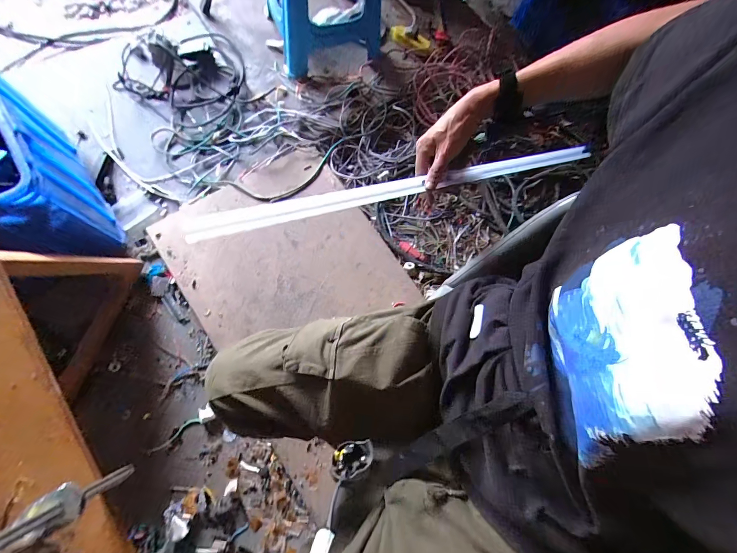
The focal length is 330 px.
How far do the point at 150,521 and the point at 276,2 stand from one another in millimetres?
1660

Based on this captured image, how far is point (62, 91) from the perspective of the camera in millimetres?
1264

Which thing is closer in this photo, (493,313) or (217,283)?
(493,313)

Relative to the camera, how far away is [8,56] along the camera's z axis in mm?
1286

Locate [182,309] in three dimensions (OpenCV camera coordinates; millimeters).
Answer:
(-562, 99, 1005)

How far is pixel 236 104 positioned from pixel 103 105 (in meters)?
0.47

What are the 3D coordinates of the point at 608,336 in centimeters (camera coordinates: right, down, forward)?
(19.2, 4.8, 26.7)

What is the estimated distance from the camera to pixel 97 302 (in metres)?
0.95

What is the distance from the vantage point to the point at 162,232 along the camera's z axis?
106.6 cm

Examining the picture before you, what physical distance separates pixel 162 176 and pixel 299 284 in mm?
618

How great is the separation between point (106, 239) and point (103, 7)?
1194 mm

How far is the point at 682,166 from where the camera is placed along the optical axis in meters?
0.25

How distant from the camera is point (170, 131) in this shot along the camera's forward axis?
1195 millimetres

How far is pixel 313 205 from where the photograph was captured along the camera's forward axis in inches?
17.60

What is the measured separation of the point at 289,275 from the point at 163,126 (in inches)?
29.20

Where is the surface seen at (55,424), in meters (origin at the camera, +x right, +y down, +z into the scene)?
(-0.264, 0.125, 0.282)

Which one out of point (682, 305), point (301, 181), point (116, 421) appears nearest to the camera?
point (682, 305)

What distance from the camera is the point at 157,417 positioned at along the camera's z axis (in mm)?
917

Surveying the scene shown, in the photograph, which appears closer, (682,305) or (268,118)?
(682,305)

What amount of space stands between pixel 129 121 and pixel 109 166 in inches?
7.84

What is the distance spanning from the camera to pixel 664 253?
0.23 metres

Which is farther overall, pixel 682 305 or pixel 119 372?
pixel 119 372

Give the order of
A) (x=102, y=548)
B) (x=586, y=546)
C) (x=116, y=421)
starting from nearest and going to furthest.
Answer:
(x=102, y=548), (x=586, y=546), (x=116, y=421)
